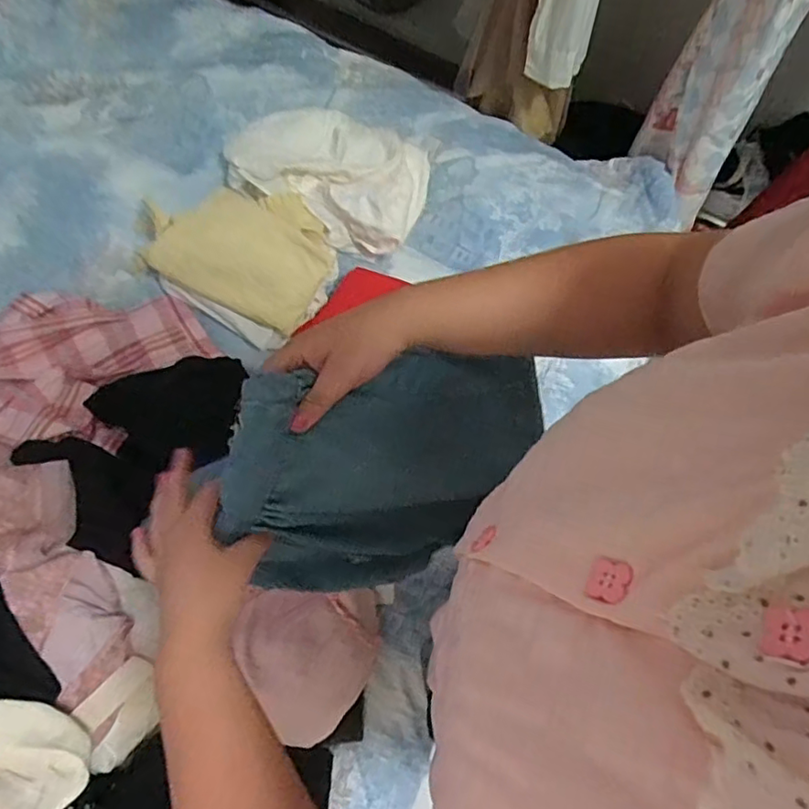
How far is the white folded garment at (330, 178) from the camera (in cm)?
96.5
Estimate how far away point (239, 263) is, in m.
0.866
